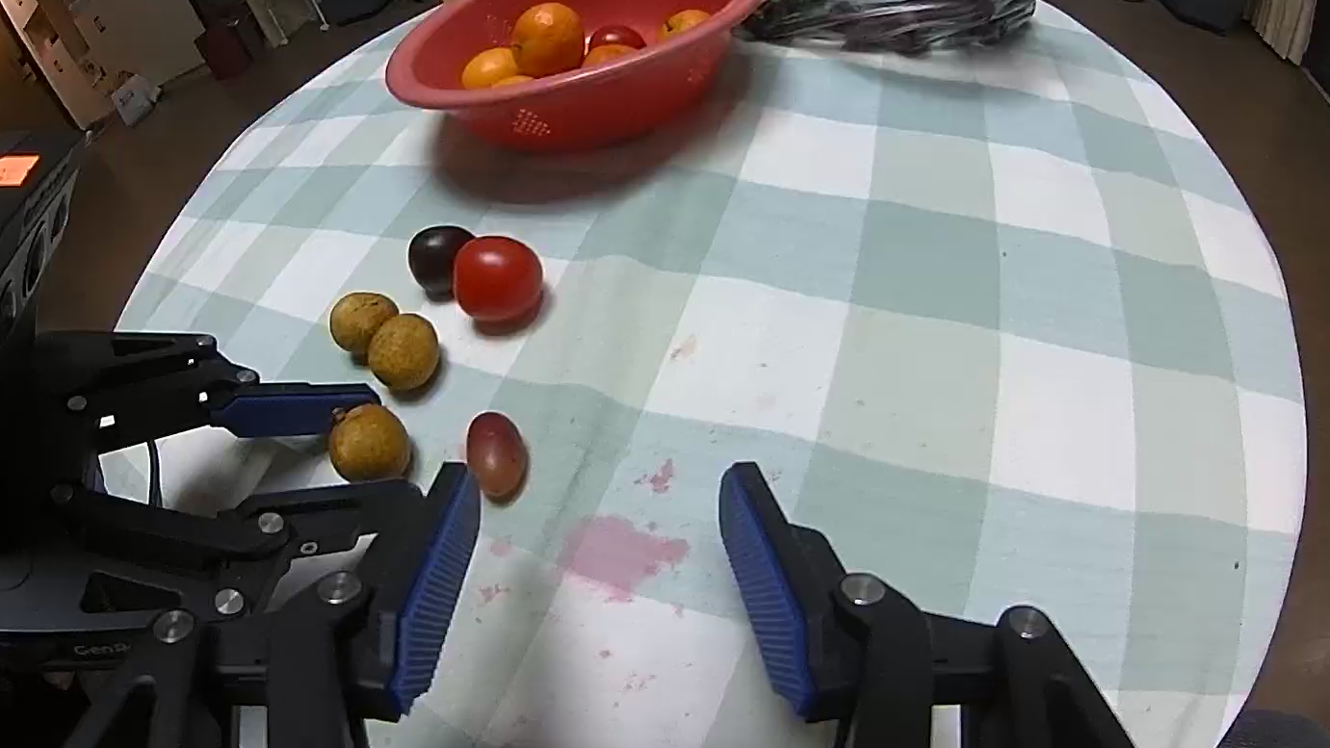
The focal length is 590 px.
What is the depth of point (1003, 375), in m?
0.150
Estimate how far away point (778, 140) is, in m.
0.241
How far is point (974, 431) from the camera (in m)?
0.143
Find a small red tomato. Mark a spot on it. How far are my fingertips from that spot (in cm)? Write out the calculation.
Where the fingertips would meet: at (600, 490), depth: about 12.9 cm
Small red tomato: at (499, 277), depth: about 19.9 cm
Forward = object depth - fingertip depth = 19.9 - 12.9 = 7.0 cm
Right of the fingertips: about -3.4 cm
Down from the fingertips: about -5.3 cm
Total distance = sqrt(forward^2 + right^2 + down^2) = sqrt(7.0^2 + (-3.4)^2 + (-5.3)^2) = 9.4 cm
